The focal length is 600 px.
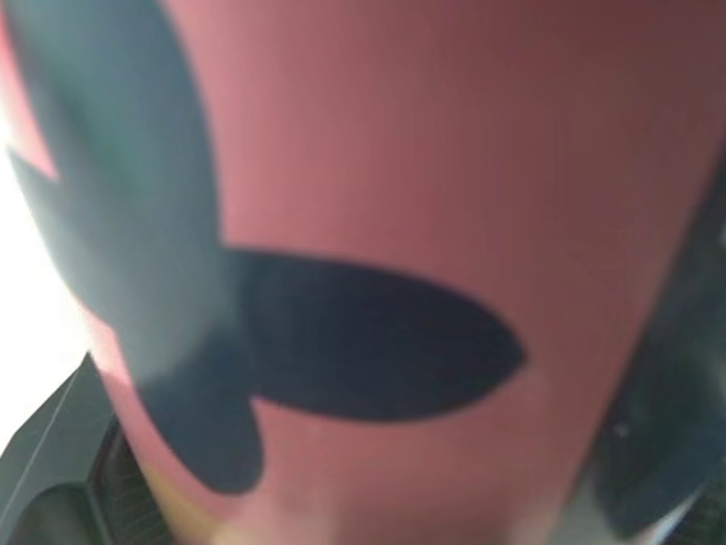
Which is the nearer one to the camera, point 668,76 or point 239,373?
point 668,76

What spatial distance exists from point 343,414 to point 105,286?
1.27 inches

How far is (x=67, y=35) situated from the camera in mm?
52

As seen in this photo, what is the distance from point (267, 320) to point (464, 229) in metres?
0.023

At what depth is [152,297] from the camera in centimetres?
6.8

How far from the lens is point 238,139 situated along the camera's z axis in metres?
0.052

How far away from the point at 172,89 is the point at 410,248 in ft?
0.083

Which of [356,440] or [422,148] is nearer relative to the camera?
[422,148]

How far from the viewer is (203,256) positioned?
2.39 inches

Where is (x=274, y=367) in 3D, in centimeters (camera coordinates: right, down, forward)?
(-1.0, 1.1, 6.8)

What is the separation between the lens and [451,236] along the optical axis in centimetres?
5.4

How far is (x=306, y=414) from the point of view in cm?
7.1

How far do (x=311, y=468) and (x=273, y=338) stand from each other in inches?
0.86

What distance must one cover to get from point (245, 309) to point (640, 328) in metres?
0.041

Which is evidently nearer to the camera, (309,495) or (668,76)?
(668,76)

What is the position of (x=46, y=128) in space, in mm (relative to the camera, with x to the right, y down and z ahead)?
(-33, -15, 60)

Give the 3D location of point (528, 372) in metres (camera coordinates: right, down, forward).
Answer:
(0.017, 0.011, 0.064)

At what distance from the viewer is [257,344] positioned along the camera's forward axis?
66 mm

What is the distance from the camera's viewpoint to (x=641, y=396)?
0.226ft

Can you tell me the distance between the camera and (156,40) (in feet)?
0.162

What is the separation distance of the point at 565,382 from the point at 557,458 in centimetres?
1.4
